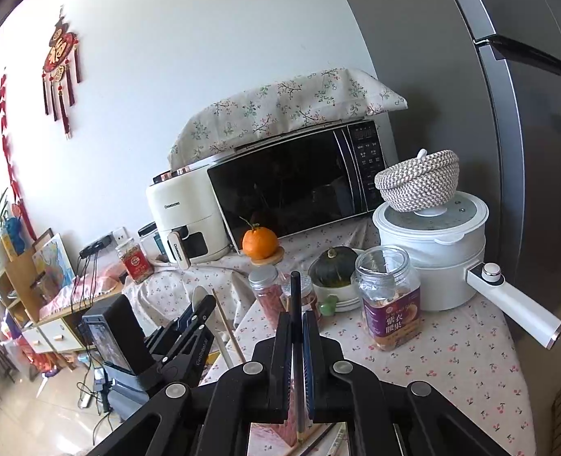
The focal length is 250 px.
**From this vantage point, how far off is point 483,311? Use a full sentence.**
The distance between the camera and point 483,311 comes out to 34.2 cm.

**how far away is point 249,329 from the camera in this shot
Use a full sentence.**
Relative to the camera, point 249,329 sits at a depth of 54.4 cm.

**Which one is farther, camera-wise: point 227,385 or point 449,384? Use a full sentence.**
Of point 227,385 and point 449,384, the one with the larger depth is point 449,384.

